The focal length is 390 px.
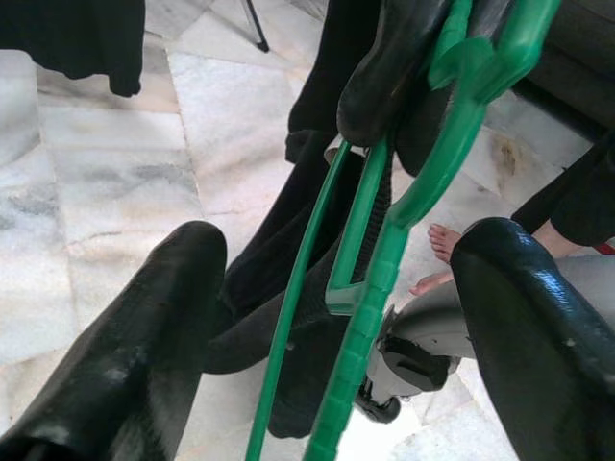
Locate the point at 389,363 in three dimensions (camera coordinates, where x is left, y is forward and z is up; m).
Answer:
(-0.095, 0.445, -0.153)

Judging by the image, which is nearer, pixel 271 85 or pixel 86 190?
pixel 86 190

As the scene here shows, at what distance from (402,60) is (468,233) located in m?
0.043

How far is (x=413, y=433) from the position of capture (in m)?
0.747

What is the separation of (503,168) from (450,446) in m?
0.840

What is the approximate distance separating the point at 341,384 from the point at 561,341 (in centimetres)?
3.8

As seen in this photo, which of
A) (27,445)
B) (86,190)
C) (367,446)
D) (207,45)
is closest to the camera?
(27,445)

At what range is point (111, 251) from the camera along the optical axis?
770 mm

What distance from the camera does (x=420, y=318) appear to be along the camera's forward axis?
0.397m

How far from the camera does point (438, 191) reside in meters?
0.072

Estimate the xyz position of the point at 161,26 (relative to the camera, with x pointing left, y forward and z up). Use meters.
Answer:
(0.409, 1.061, 0.576)

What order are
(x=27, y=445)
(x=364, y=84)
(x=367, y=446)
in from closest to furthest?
(x=27, y=445) → (x=364, y=84) → (x=367, y=446)

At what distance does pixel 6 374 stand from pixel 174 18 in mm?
970

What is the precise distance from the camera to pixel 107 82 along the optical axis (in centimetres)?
94.2

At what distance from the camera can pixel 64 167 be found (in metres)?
0.826

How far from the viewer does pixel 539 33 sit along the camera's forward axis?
0.057 meters

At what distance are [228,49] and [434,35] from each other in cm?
114.7

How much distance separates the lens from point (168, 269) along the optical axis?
75 millimetres

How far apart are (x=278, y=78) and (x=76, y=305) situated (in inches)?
30.77

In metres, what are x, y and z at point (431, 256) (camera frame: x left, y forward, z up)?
(-0.319, 0.988, -0.064)

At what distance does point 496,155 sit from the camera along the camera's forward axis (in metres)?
1.221

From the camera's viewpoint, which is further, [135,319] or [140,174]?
[140,174]

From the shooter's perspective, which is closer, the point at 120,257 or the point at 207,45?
the point at 120,257
